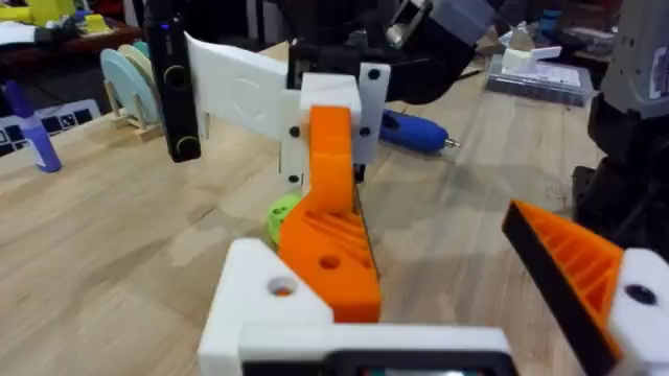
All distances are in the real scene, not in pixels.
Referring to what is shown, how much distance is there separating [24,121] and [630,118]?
0.649 metres

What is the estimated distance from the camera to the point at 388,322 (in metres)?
0.333

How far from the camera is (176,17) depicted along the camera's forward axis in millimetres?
290

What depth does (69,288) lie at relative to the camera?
34.5 centimetres

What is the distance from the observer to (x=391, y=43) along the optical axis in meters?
0.328

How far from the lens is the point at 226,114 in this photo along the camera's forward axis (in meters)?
0.304

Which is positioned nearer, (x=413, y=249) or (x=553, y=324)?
(x=553, y=324)

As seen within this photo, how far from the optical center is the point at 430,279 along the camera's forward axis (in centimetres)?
37.4

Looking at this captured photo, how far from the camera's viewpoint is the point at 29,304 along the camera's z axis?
330 mm

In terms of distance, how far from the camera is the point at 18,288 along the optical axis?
342 millimetres

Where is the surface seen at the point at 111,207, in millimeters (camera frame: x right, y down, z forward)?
(-254, 18, 440)

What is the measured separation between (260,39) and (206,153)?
7.943 feet

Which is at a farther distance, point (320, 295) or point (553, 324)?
point (553, 324)

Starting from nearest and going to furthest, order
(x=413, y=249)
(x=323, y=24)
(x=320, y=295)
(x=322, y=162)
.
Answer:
(x=320, y=295) → (x=322, y=162) → (x=323, y=24) → (x=413, y=249)

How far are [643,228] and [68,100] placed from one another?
163.9 centimetres

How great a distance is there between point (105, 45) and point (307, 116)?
4.827ft

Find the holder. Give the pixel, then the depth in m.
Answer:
(150, 133), 0.565 m

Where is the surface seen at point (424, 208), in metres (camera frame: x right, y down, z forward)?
(0.114, 0.020, 0.466)
